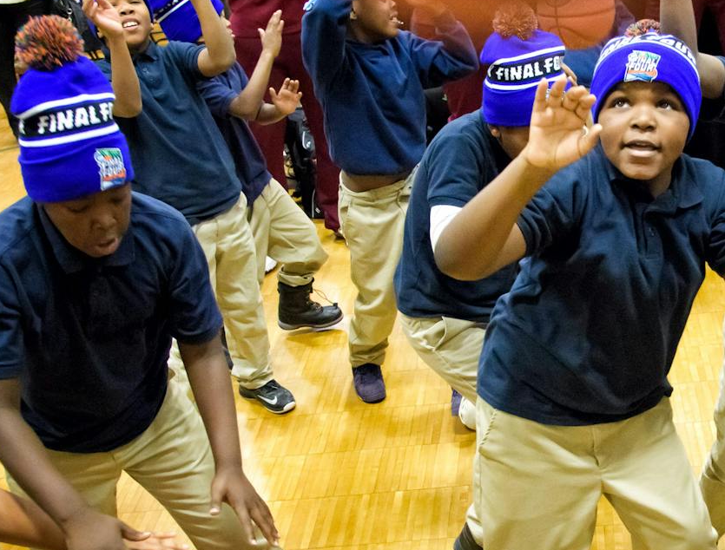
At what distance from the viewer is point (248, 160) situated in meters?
3.45

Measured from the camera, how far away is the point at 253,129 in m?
4.60

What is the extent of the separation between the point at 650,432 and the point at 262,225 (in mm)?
1897

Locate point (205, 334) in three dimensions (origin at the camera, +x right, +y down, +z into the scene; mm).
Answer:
(-320, 122, 2078)

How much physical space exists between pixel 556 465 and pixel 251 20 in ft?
8.88

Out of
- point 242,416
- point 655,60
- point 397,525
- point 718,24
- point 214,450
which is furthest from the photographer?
point 242,416

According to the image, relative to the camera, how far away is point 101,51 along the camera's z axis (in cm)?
393

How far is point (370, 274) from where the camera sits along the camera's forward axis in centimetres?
336

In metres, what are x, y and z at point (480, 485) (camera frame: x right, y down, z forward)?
(0.25, 0.44, 2.10)

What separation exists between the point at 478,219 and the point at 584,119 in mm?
228

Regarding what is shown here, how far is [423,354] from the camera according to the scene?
9.04 feet

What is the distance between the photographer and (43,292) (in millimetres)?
1911

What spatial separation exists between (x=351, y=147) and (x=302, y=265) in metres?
0.70

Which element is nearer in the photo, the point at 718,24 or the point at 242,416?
the point at 718,24

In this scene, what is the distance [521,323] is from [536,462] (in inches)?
11.3

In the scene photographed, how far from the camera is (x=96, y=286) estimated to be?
6.38ft

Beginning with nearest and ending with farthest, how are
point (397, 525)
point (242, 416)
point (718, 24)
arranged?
point (718, 24) < point (397, 525) < point (242, 416)

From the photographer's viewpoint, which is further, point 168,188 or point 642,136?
point 168,188

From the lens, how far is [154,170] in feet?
10.1

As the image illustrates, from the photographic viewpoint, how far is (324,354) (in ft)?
12.7

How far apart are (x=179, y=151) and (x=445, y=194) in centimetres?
132

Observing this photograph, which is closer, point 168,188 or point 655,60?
point 655,60

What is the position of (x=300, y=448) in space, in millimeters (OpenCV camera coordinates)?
(-198, 564, 3279)
